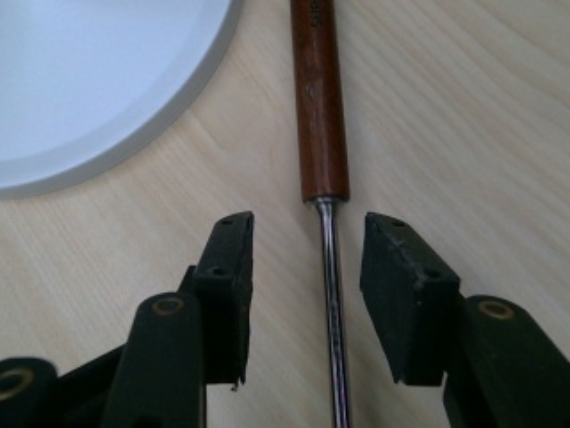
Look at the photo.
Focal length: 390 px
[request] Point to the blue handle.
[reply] Not in view
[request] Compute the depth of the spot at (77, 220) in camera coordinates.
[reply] 15.5 centimeters
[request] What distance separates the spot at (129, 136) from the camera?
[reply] 14.9 centimeters
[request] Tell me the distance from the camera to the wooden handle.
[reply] 14.3 centimeters
